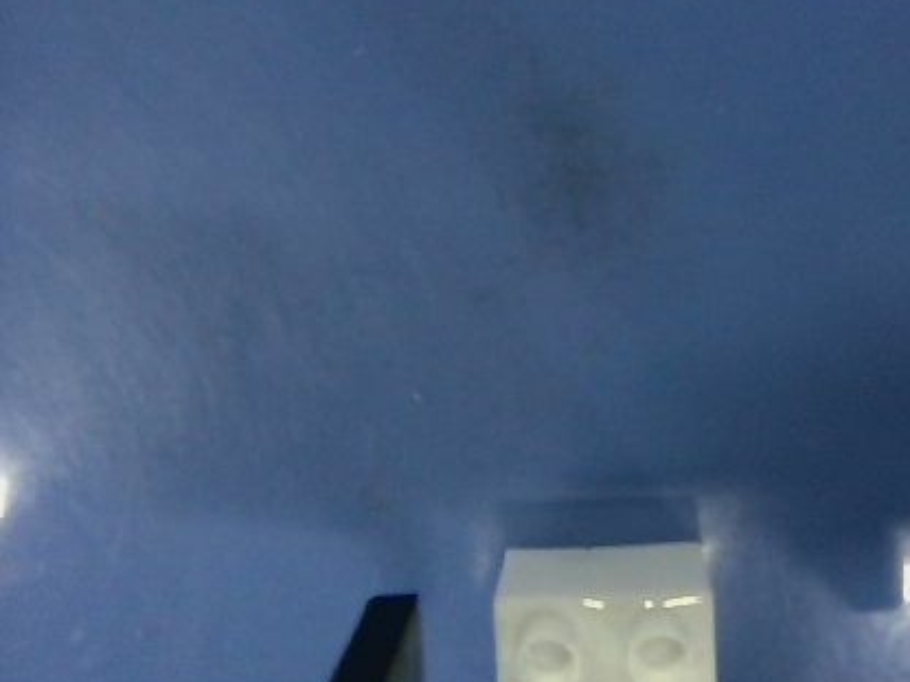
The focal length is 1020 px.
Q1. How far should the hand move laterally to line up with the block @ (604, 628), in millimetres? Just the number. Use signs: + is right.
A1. -12

